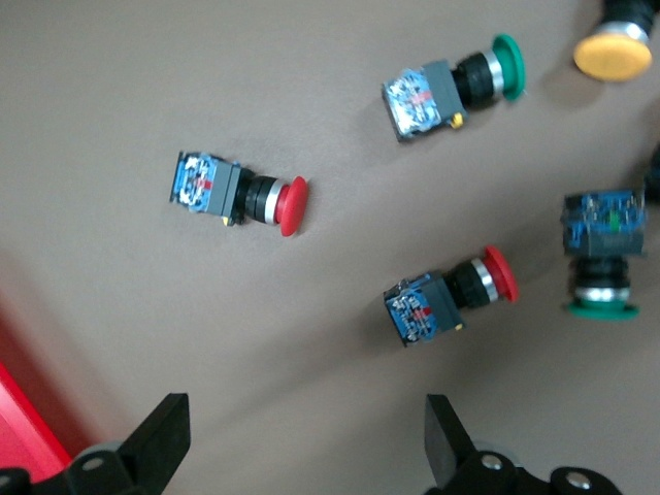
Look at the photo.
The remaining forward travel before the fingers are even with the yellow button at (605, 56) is 8.1 centimeters.
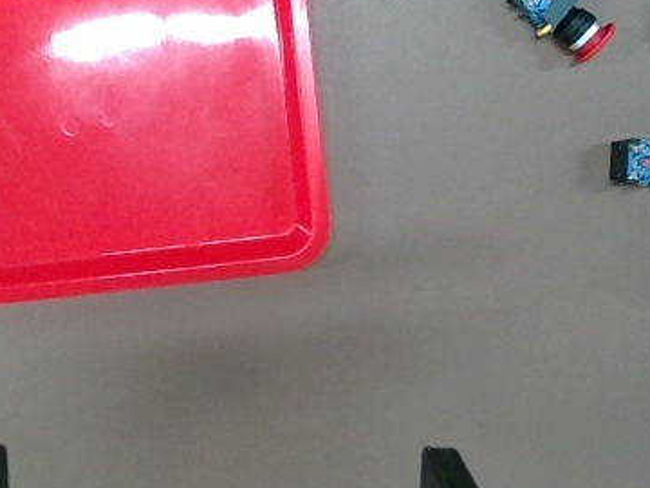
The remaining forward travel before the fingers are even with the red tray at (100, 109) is 40.3 centimeters.
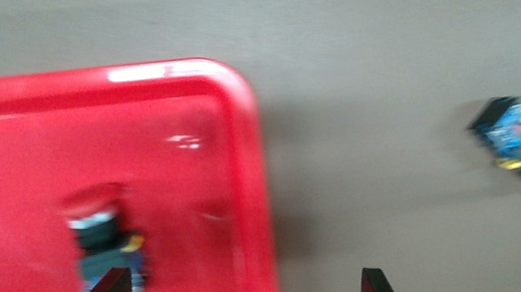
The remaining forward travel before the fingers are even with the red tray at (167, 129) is 11.2 centimeters.
